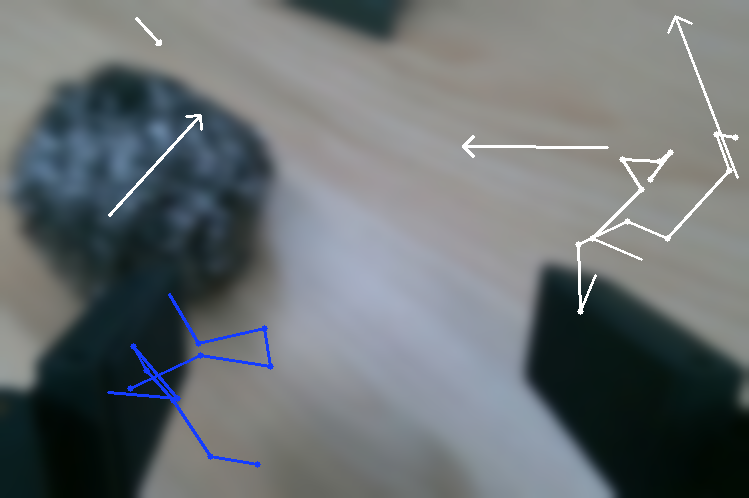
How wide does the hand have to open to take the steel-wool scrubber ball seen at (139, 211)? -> 5.7 cm
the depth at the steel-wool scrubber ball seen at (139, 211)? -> 11.7 cm
